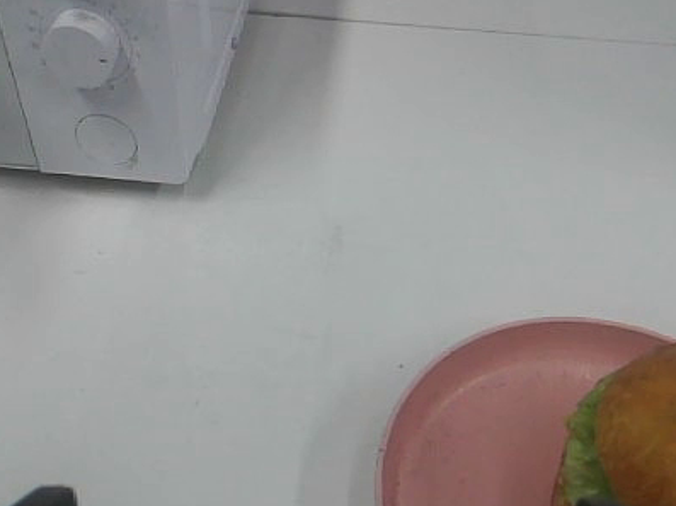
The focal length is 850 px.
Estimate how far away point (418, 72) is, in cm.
61.7
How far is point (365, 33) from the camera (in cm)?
64.9
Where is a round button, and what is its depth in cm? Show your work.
Location: (84, 46)
Opposite edges: (57, 76), (110, 23)
Span in the image = √((110 − 57)² + (76 − 23)²) = 75 px
Actual span ≈ 3.9 cm
Depth = focal length × actual span ÷ span in the image = 850 × 3.9 ÷ 75 = 44.2 cm
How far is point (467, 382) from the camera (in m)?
0.420
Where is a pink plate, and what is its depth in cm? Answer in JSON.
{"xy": [474, 442], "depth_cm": 40.3}
